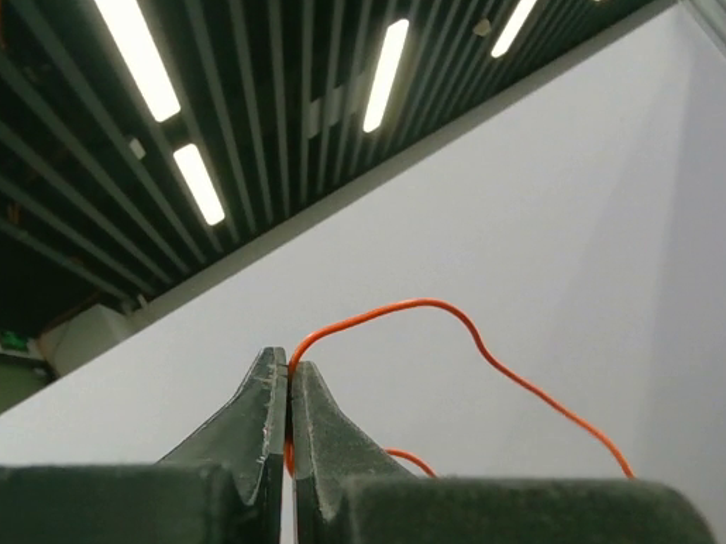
pixel x=261, y=470 distance from lens	8cm
distance from camera to pixel x=515, y=3	332cm
further back: pixel x=615, y=2 or pixel x=220, y=296	pixel x=615, y=2
nearer the camera, pixel x=65, y=324 or pixel x=145, y=434	pixel x=145, y=434
pixel x=567, y=376 depth	72cm
est. distance pixel x=615, y=2 to pixel x=145, y=434	415cm
